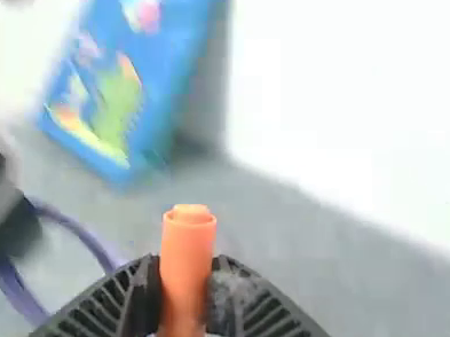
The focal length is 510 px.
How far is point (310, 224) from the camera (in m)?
0.550
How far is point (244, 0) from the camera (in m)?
0.578
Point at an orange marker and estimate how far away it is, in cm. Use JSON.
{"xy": [188, 230], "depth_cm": 11.5}
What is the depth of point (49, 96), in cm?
66.8
